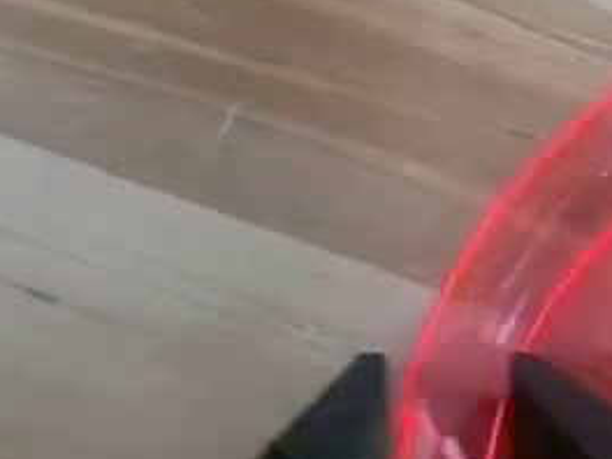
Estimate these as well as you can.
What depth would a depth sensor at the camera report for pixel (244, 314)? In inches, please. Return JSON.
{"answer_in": 4.3}
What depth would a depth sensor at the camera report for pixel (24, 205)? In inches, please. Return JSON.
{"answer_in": 4.3}
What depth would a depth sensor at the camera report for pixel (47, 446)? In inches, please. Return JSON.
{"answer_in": 4.2}
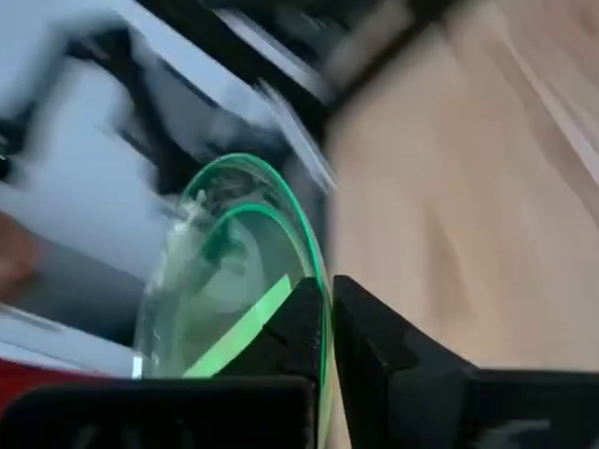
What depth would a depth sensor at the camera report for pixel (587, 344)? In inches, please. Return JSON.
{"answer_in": 7.9}
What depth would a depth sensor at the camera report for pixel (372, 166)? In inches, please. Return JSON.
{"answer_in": 17.1}
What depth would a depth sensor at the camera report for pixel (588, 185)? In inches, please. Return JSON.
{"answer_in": 9.4}
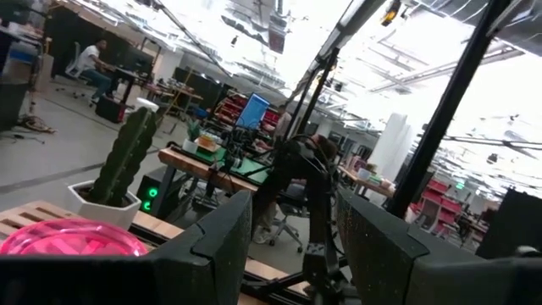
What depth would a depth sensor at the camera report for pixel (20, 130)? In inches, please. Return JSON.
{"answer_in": 129.8}
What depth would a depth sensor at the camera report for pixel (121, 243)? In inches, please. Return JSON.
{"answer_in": 16.0}
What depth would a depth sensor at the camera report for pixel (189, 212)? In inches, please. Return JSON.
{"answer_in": 109.0}
